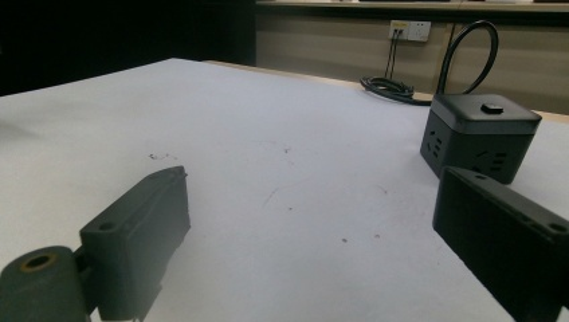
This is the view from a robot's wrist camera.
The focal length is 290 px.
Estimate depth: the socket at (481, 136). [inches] 8.3 inches
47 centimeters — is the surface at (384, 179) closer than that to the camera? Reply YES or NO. YES
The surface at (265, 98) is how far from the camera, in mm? 419 millimeters
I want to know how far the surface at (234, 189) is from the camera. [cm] 23.5 centimeters
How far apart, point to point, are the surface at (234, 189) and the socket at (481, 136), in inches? 7.5 inches
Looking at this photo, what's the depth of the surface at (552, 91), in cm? 116.1 centimeters
